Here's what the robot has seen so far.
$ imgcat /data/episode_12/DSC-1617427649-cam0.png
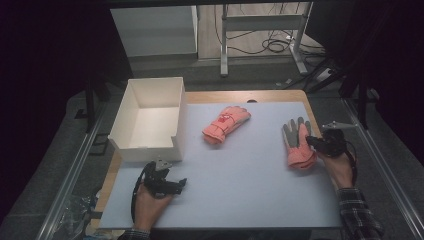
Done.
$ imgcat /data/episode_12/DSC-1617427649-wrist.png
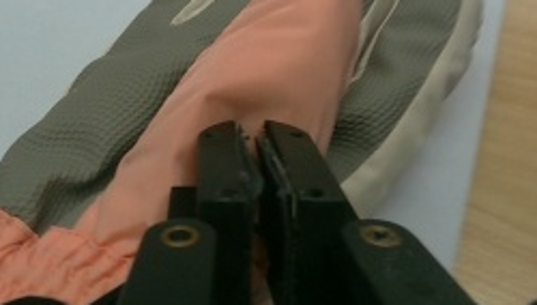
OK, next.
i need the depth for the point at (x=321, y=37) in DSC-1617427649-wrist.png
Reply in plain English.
Depth: 4.9 in.

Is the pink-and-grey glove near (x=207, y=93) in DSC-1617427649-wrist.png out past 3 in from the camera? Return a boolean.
true

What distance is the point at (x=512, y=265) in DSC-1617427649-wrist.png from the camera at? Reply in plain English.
Depth: 6.3 in.

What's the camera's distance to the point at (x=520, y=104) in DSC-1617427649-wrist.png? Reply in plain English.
The depth is 7.5 in.

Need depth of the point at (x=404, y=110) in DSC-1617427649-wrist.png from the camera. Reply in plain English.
I'd say 5.4 in.

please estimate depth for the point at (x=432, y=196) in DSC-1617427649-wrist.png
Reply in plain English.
That's 6.6 in.

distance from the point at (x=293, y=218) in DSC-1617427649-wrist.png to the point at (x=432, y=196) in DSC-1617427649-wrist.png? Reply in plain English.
The distance is about 4.1 in.

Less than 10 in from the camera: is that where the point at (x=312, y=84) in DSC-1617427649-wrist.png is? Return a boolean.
true

